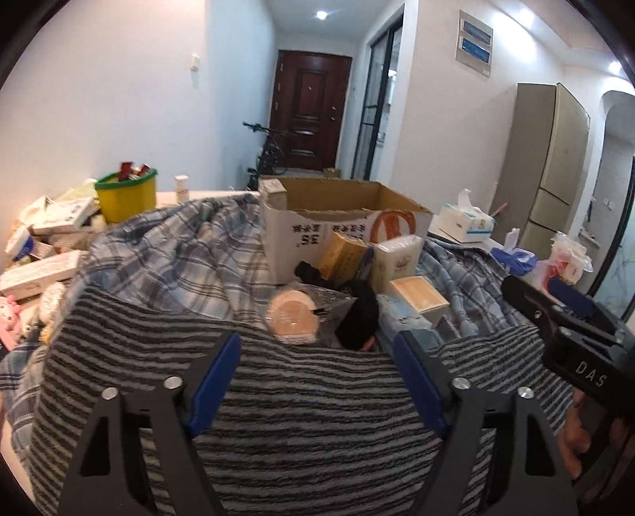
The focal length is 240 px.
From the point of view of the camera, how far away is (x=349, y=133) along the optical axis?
323.4 centimetres

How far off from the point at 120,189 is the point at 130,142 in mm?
567

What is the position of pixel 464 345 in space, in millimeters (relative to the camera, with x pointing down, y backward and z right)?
(78, -206, 149)

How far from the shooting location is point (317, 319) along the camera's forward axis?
0.185 meters

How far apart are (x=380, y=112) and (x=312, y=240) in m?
2.458

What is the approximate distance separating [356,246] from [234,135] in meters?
2.208

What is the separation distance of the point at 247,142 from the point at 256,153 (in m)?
0.582

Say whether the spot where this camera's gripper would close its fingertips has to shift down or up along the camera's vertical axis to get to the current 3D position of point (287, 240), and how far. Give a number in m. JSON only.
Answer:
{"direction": "up", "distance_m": 0.064}

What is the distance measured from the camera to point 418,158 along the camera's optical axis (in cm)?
143.4

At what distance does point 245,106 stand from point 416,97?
1.695 m

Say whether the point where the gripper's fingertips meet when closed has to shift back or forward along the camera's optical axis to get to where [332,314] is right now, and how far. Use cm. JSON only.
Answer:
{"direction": "forward", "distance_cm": 5.8}

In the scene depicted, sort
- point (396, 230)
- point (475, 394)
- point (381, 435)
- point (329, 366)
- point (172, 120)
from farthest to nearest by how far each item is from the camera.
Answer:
1. point (172, 120)
2. point (396, 230)
3. point (329, 366)
4. point (381, 435)
5. point (475, 394)

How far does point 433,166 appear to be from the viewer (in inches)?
57.41

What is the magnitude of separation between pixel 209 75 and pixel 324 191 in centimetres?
147.6

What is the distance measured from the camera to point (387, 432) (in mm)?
127

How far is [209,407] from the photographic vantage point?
0.214 feet

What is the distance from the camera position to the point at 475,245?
50.2cm

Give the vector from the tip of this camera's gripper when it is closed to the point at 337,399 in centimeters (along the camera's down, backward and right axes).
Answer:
(4.9, -1.0, 1.3)

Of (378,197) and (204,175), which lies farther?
(204,175)

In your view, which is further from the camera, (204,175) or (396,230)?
(204,175)

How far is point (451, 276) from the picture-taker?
334mm

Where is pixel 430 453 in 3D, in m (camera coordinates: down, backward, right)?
(0.122, -0.114, 0.075)

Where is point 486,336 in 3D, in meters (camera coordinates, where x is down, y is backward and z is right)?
(0.078, -0.221, 0.192)

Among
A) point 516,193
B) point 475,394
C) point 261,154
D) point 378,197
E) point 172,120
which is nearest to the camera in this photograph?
point 475,394

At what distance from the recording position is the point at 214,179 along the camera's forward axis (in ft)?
5.478

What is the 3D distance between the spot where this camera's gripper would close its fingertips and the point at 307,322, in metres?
0.055

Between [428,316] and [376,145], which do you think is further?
[376,145]
